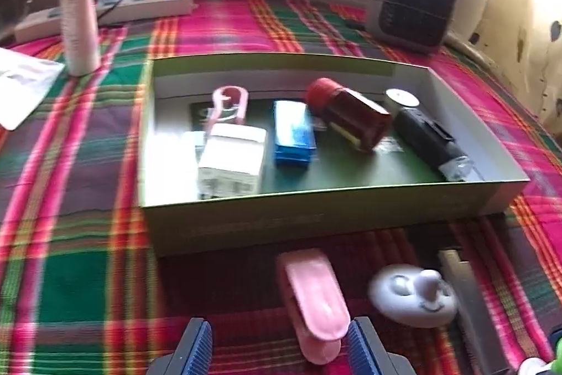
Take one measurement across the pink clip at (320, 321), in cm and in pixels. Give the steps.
True size: about 5.0 cm
Edges: (296, 251), (334, 359)
Size in pixels = sqrt((334 - 296)^2 + (359 - 251)^2) = 114 px
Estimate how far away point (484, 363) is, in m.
0.133
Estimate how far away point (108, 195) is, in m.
0.173
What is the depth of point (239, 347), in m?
0.136
